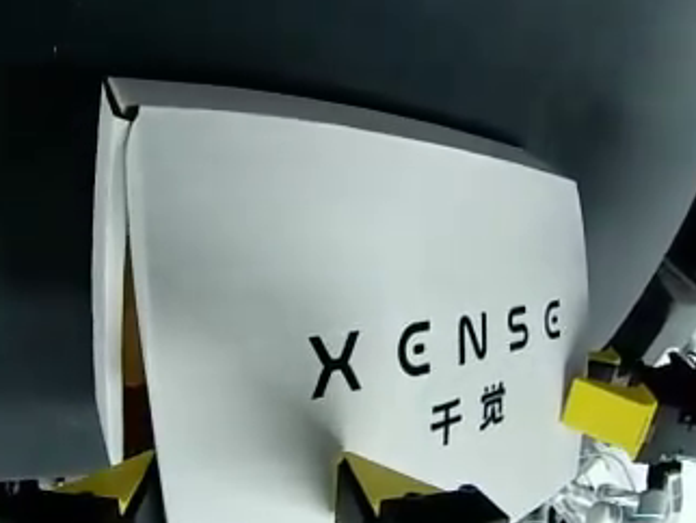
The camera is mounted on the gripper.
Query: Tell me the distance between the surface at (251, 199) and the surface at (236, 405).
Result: Roughly 2.0 inches.
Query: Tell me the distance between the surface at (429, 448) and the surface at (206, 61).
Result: Roughly 5.7 inches.
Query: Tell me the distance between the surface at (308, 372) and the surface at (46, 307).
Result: Roughly 4.0 inches.
